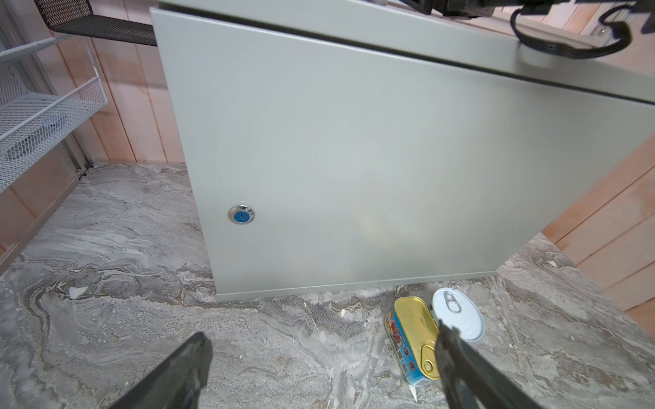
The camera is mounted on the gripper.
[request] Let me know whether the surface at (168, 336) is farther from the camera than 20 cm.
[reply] yes
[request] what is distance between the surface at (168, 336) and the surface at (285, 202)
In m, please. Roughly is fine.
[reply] 0.24 m
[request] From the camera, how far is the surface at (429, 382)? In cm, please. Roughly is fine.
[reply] 32 cm
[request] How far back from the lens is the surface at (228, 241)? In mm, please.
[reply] 268 mm
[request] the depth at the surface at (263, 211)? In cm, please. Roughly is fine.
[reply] 25 cm
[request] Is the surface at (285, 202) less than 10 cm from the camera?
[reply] no
